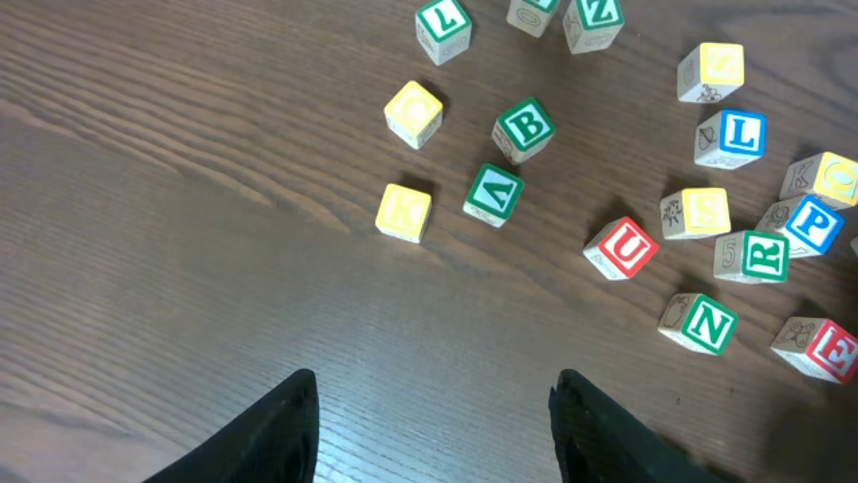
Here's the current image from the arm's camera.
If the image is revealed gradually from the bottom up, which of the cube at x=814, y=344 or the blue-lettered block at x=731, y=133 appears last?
the blue-lettered block
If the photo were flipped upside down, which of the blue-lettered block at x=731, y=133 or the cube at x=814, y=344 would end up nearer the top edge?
the cube
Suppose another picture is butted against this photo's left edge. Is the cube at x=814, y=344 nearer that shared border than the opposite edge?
no
